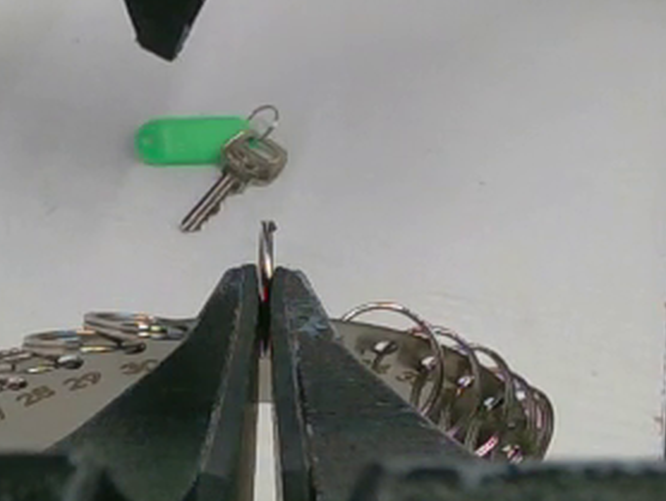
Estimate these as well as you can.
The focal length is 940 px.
[request] How far back from the lens is the point at (192, 300) (mm)?
[reply] 323
[request] Quick check: how far is the point at (192, 300) from the point at (518, 288) (mm)?
[reply] 113
[request] need distance the point at (10, 82) to the point at (3, 180)
Answer in mm.
[reply] 57
